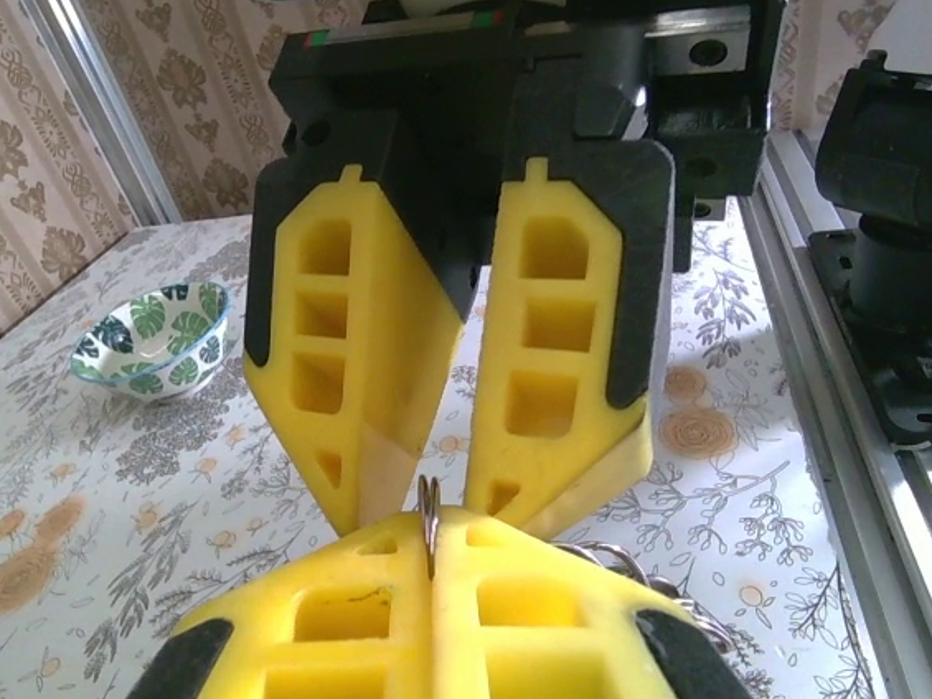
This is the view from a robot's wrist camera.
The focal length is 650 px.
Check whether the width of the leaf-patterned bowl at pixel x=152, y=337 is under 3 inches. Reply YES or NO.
NO
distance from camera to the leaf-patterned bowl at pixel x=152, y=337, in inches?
roughly 20.8 inches
